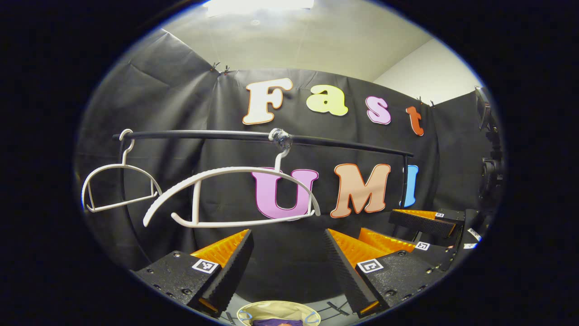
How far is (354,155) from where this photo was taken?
2.104 ft

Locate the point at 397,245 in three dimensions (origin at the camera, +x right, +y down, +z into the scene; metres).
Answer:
(0.085, 0.071, 0.072)

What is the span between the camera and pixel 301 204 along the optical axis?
0.625 meters

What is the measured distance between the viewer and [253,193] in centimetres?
63.1

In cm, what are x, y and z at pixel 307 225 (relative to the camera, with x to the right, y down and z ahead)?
(8.5, 31.2, 61.4)

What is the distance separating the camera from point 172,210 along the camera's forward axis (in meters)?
0.469

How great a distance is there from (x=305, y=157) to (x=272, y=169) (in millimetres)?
153

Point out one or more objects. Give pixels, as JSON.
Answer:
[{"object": "hamper", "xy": [244, 312]}, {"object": "hanger", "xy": [230, 197]}]

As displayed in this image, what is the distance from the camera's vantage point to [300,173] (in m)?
0.626

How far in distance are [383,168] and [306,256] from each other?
63.9 cm

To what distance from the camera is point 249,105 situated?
68.0 cm

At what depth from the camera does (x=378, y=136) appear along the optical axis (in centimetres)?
65.6

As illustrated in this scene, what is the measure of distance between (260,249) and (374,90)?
48.11 inches

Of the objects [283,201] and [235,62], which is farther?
[235,62]

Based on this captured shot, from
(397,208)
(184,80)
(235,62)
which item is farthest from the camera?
(235,62)

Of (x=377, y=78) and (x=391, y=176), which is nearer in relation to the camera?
(x=391, y=176)

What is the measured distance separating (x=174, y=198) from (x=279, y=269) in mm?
662

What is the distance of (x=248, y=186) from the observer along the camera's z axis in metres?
0.633
